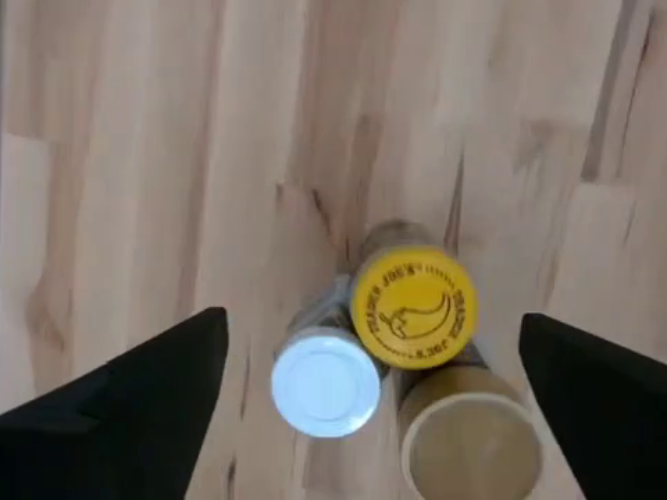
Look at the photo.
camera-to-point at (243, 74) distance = 272 mm.
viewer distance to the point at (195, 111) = 279 mm.
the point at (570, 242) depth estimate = 270 mm.
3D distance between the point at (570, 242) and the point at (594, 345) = 207 mm.
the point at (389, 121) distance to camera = 269 mm.
